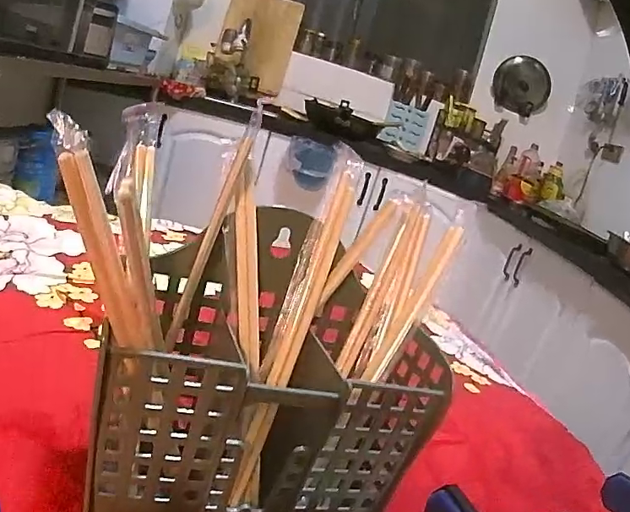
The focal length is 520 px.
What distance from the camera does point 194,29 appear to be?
2.172m

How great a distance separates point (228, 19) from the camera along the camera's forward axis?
2141mm

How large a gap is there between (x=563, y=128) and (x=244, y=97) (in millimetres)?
1533

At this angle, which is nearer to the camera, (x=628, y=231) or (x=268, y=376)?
(x=268, y=376)

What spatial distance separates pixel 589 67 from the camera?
87.51 inches

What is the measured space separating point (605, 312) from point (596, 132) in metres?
1.399

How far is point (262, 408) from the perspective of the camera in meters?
0.240

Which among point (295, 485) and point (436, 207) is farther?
point (436, 207)

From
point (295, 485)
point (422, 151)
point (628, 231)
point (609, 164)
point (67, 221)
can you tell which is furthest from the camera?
point (422, 151)

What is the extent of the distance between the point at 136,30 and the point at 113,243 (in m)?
1.559

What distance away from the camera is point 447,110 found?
2316 mm

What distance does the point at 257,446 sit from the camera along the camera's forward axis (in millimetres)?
246

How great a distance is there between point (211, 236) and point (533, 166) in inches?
86.83

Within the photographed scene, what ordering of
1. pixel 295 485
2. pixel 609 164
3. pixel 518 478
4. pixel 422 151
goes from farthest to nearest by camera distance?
pixel 422 151, pixel 609 164, pixel 518 478, pixel 295 485

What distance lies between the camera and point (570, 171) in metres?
2.216

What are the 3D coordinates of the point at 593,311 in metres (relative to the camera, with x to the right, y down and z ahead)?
(0.667, 0.098, 1.110)

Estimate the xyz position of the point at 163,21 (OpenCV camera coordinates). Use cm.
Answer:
(-55.7, -97.4, 190.8)

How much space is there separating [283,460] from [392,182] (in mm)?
1709

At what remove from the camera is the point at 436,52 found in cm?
236.2

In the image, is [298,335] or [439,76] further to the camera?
[439,76]

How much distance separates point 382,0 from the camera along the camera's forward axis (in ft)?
7.644

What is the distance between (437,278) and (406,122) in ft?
7.098

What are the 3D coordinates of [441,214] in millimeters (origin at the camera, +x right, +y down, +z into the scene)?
(476, -166, 1926)
